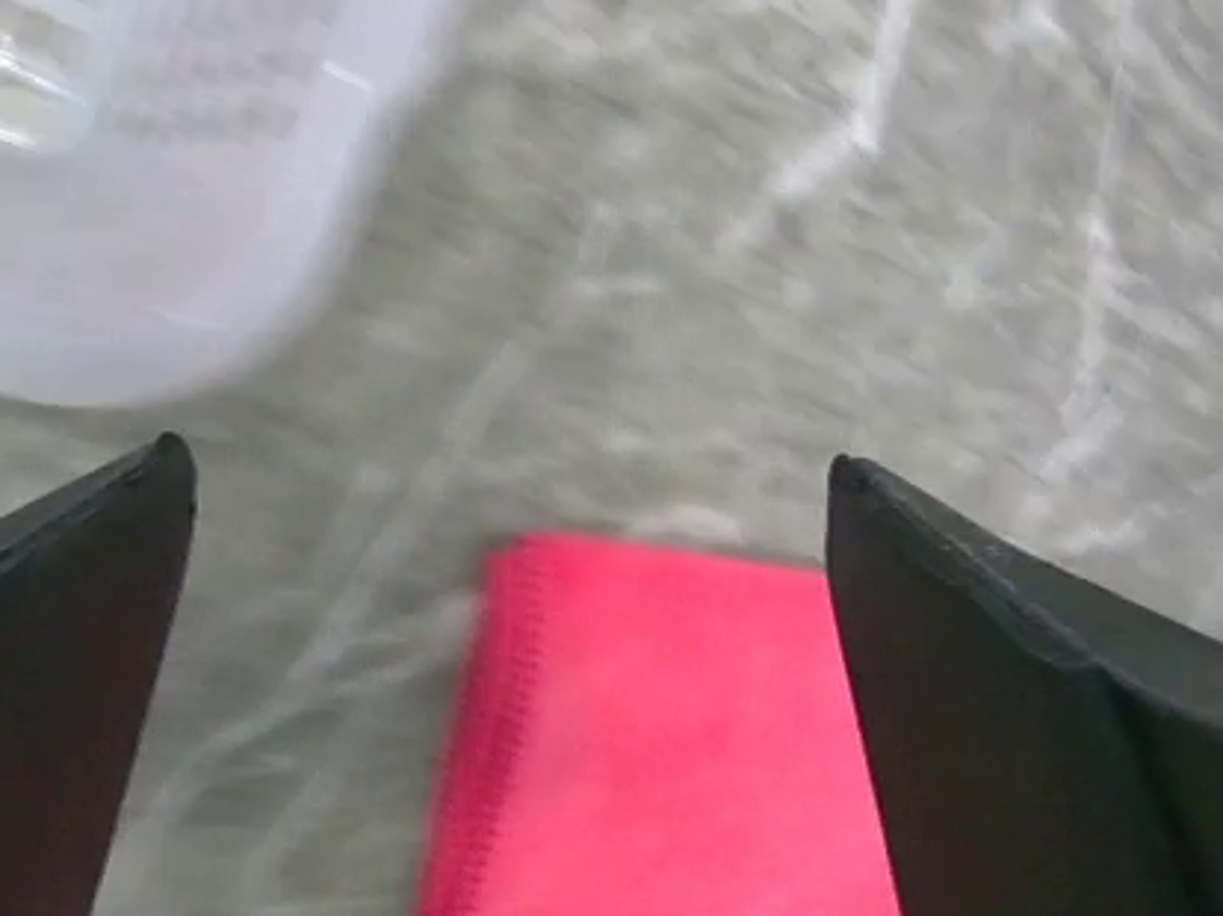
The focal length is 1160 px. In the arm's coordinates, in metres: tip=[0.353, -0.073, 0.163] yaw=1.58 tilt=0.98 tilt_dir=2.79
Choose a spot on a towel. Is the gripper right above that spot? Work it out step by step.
Towel: at (657, 864)
Going straight down, the gripper lands at: (247, 413)
Gap right in the picture ≈ 0.118 m
Gap up in the picture ≈ -0.132 m
Picture right, in the arm's axes = (cos(yaw), sin(yaw)) = (cos(1.58), sin(1.58)) = (-0.009, 1.000)
Picture up, in the arm's axes = (-sin(yaw), cos(yaw)) = (-1.000, -0.009)
Move = gap right · picture right + gap up · picture up = 0.118 · (-0.009, 1.000) + (-0.132) · (-1.000, -0.009) = (0.131, 0.119) m
New position = tip + move = (0.353, -0.073) + (0.131, 0.119) = (0.484, 0.046) m
Length of the move = √(0.131² + 0.119²) = 0.177 m
Lined up (within 0.02 m)? 0.177 ≥ 0.02, so no
